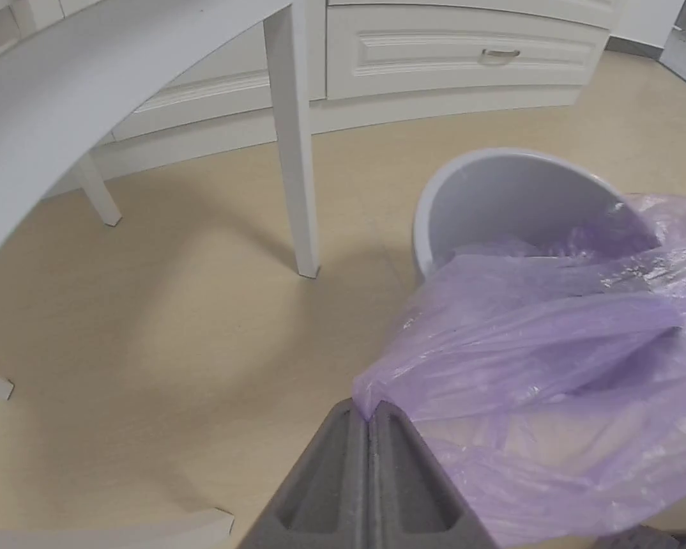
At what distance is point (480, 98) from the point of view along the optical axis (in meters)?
0.689

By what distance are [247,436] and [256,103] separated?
52.8cm

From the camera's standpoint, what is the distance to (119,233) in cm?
50.2

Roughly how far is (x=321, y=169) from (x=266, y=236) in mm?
183

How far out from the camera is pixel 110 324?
41.7cm

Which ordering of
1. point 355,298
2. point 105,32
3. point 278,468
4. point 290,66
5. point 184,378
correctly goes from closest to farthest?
point 105,32, point 290,66, point 278,468, point 184,378, point 355,298

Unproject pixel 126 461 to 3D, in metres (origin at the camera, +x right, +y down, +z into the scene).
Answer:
(-0.254, 0.224, 0.328)

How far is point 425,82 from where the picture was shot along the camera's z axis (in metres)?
0.608

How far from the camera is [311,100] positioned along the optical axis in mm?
571

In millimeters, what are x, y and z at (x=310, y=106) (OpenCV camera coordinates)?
(-66, -323, 590)

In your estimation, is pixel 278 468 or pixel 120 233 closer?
pixel 278 468

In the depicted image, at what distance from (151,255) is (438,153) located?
560mm

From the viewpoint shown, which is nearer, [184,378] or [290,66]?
[290,66]

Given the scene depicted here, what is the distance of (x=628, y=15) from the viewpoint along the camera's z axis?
3.454 feet

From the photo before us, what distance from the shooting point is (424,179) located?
1.910 feet

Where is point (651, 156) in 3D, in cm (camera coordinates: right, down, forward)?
(89.5, -31.8, 68.7)

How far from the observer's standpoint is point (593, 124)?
749mm

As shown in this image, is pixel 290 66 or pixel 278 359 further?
pixel 278 359

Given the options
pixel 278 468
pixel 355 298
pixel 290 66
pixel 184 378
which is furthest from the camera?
pixel 355 298

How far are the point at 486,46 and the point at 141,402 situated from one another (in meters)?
0.863

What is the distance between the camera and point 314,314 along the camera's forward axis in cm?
43.7

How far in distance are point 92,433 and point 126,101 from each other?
42.9 centimetres

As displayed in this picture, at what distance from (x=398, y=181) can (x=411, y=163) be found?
0.061m
